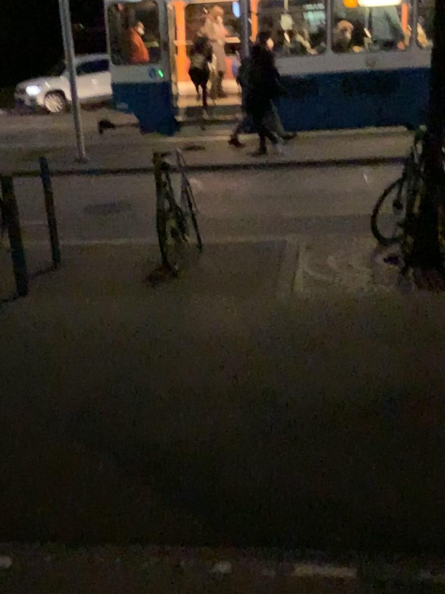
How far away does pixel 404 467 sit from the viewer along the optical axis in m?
3.54

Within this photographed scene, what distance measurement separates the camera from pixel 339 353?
4.95 meters

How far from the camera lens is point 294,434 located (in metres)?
3.90

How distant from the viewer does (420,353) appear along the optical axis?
194 inches

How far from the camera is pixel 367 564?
270cm

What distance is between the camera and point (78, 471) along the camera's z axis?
3.62 metres

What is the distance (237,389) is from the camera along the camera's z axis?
4.45 meters
